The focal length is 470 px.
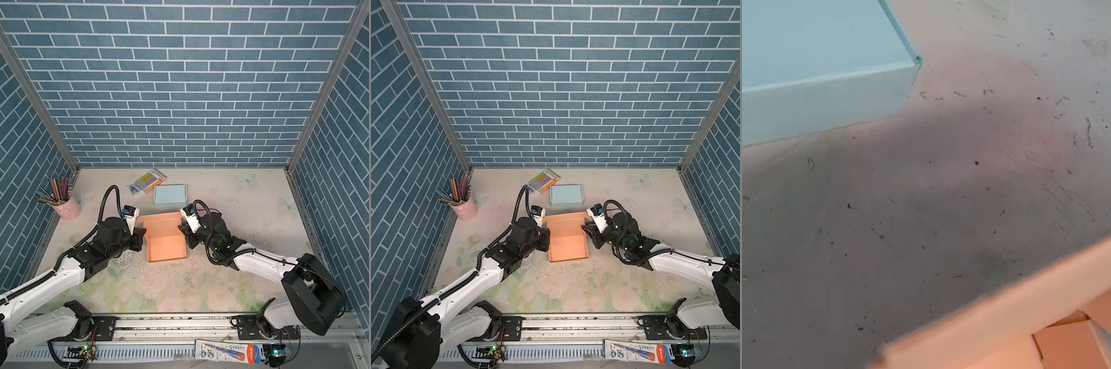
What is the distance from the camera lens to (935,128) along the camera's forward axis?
1.159ft

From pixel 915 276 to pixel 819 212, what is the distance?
2.68 inches

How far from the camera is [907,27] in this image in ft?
1.329

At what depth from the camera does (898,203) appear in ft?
1.001

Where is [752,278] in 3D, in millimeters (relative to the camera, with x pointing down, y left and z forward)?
(49, 96, 242)

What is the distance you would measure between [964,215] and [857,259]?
8.3cm

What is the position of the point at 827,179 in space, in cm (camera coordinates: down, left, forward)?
(-0.1, 6.5, 29.5)

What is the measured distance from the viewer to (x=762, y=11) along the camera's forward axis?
0.292 meters

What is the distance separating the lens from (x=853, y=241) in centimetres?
27.7

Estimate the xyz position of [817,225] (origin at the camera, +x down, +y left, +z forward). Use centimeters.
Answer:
(2.5, 6.7, 27.4)

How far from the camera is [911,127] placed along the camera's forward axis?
1.132 feet

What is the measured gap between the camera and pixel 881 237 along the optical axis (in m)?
0.287

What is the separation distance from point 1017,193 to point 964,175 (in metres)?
0.040

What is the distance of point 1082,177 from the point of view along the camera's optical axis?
0.380m

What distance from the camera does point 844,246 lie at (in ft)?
0.898
